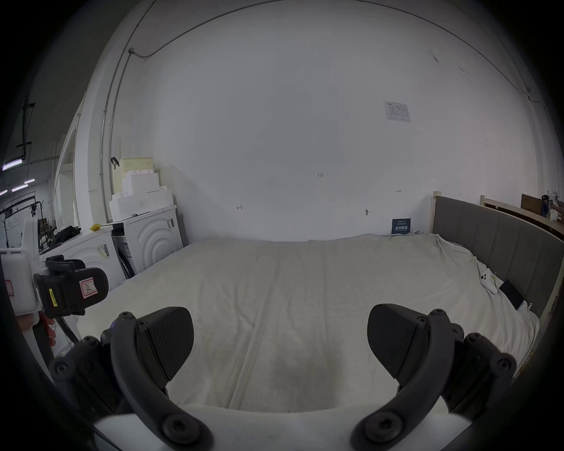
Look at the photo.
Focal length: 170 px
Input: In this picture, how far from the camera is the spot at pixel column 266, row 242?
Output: 125.0 centimeters
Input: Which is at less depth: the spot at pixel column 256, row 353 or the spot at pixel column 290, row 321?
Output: The spot at pixel column 256, row 353
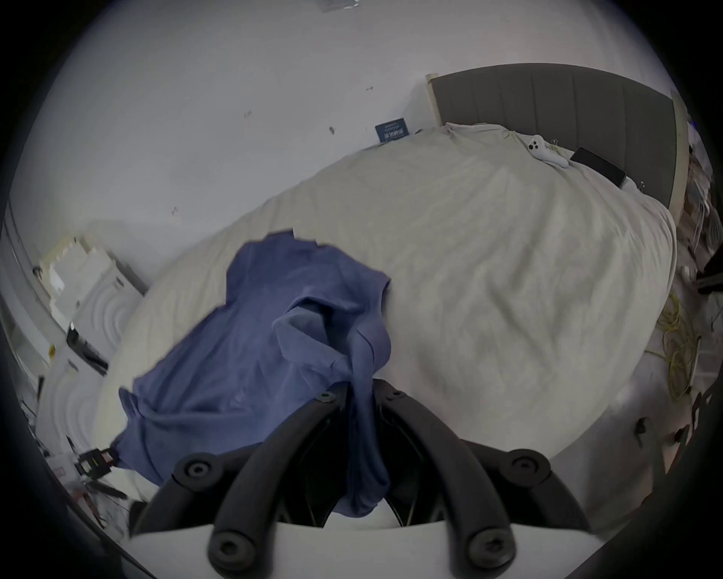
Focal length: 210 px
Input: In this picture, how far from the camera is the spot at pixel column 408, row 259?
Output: 29.4 centimeters
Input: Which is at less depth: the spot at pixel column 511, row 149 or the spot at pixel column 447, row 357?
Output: The spot at pixel column 447, row 357
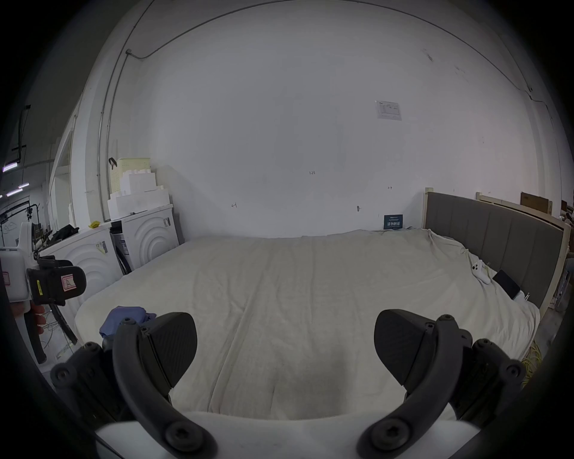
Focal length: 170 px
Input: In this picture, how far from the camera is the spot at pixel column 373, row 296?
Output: 51.5 centimeters
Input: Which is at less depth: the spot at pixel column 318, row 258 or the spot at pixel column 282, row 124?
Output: The spot at pixel column 318, row 258
